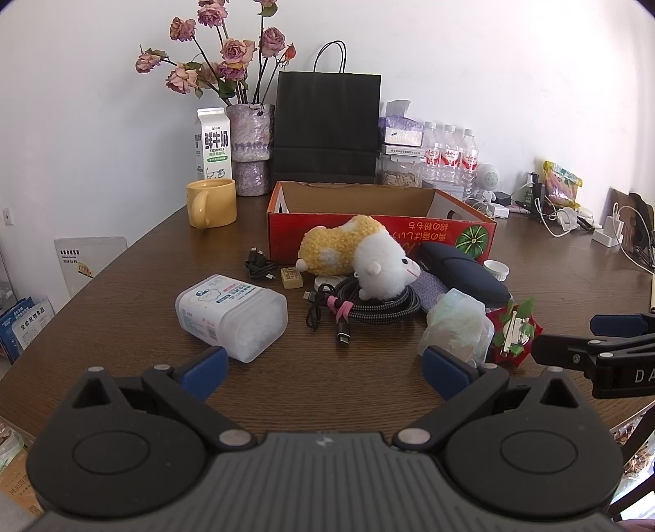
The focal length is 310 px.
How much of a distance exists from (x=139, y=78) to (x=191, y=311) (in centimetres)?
90.3

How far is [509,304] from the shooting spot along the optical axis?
24.8 centimetres

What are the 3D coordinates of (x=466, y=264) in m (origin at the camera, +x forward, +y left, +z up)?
(0.319, -0.159, 0.010)

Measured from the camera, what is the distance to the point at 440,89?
0.724m

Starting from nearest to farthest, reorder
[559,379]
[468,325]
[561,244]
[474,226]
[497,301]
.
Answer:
[559,379]
[468,325]
[497,301]
[474,226]
[561,244]

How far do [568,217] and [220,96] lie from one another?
1019 millimetres

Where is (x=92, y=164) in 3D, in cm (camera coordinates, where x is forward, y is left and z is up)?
(78.2, 80.9, 37.8)

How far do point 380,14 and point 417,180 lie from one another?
51.0 centimetres

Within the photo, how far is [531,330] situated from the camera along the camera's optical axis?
0.754ft

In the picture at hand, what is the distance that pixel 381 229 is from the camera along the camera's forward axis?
0.333 m

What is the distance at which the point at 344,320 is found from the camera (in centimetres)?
28.3

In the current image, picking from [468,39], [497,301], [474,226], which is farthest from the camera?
[468,39]

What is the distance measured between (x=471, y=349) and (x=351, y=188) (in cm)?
44.3

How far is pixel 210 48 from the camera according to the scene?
25.73 inches

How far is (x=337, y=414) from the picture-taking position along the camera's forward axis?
19.9 cm

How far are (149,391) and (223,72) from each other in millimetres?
683

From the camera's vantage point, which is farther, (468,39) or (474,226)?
(468,39)

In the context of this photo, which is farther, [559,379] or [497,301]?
[497,301]

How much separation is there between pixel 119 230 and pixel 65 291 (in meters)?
0.509

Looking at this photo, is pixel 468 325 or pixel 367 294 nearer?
pixel 468 325

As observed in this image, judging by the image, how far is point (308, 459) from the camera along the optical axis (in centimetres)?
5.1

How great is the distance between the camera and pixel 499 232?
1.998 feet

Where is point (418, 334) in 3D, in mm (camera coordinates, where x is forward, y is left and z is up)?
(283, -90, -58)
